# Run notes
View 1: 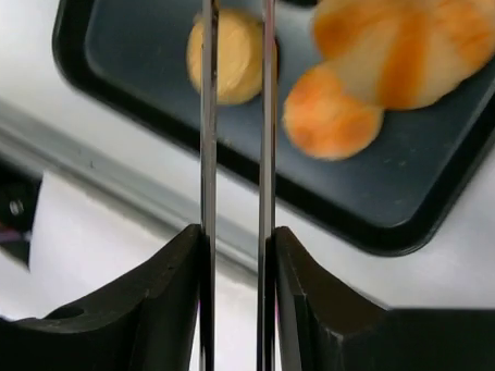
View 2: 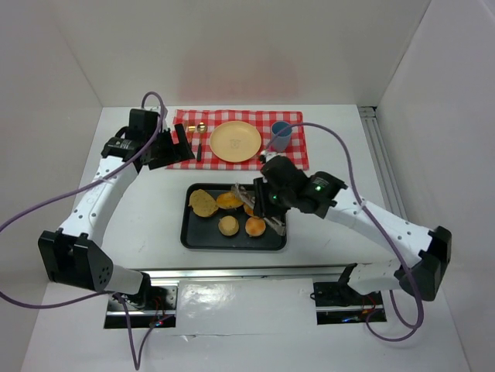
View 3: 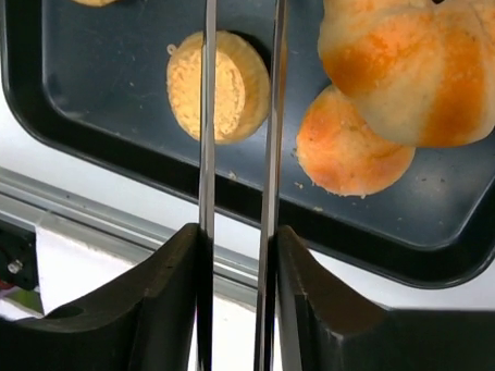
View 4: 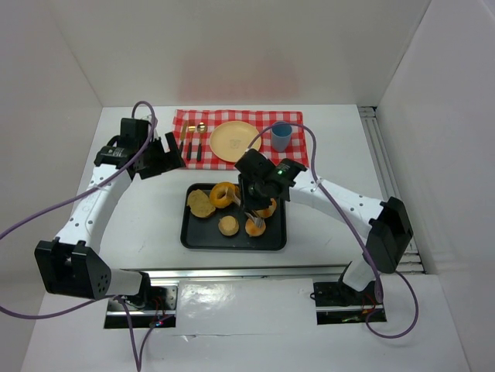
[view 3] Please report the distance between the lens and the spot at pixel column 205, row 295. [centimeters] approximately 13.2 centimeters
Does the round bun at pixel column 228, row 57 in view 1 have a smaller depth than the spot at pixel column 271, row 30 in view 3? no
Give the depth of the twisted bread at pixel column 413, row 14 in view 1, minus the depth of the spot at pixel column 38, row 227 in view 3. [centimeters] -15.6 centimeters
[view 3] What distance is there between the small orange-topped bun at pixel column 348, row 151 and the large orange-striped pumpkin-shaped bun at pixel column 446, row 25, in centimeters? approximately 8.0 centimeters
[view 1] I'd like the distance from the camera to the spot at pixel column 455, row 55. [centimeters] approximately 22.7 centimeters
